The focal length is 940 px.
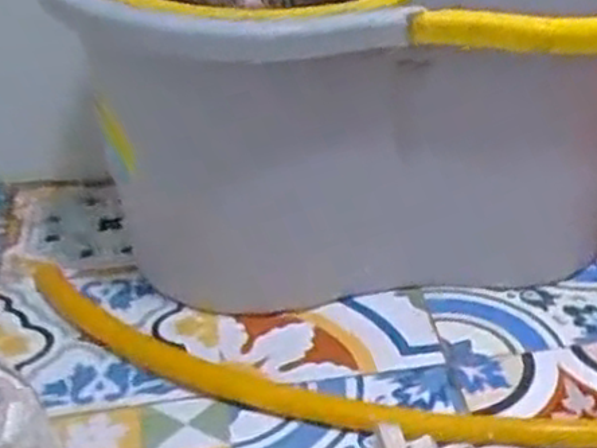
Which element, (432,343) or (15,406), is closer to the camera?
(15,406)

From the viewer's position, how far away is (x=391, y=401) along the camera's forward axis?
0.622 m

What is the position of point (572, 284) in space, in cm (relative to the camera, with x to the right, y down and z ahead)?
(21.4, 4.7, 71.8)

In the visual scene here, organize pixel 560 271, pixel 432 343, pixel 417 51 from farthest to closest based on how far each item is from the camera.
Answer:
pixel 560 271
pixel 432 343
pixel 417 51

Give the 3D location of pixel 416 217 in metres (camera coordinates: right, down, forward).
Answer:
(0.087, -0.005, 0.695)

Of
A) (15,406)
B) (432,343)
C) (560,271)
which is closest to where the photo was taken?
(15,406)

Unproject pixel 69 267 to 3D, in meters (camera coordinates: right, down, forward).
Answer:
(-0.162, 0.033, 0.760)

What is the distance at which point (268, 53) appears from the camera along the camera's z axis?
1.858ft

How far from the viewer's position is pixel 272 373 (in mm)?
648

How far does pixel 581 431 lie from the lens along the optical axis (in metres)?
0.570

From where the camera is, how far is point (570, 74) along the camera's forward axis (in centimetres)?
63.4

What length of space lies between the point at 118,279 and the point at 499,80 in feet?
1.052

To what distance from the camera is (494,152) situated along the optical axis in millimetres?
668

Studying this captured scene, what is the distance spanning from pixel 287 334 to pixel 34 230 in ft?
0.774

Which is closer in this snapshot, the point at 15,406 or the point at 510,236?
the point at 15,406

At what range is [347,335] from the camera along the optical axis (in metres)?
0.687

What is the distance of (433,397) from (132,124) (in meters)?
0.260

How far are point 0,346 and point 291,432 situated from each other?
0.209 meters

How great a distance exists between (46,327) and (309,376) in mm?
186

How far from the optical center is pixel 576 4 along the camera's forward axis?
82.6 cm

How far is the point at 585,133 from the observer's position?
672mm

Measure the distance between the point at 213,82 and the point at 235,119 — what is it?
0.033 metres

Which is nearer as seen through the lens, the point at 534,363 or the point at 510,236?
the point at 534,363
